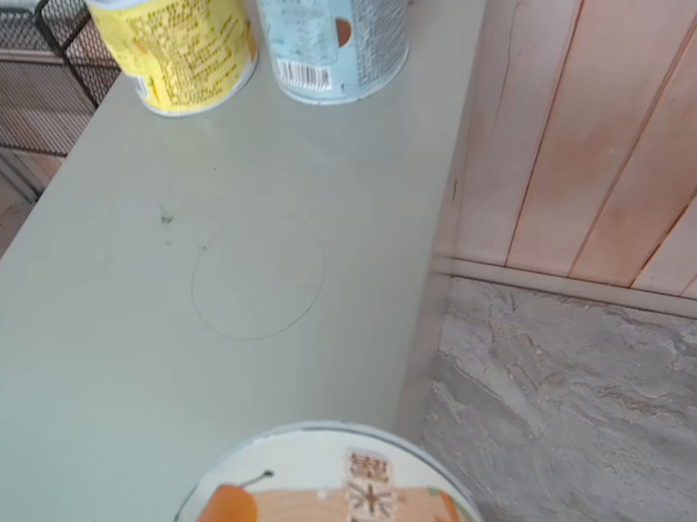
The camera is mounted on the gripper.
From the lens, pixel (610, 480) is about 458 millimetres away.
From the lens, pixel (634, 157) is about 451 millimetres away.
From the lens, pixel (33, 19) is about 284 millimetres away.
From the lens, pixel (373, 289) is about 190 millimetres away.
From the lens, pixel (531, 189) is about 510 millimetres away.
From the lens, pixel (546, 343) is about 534 millimetres away.
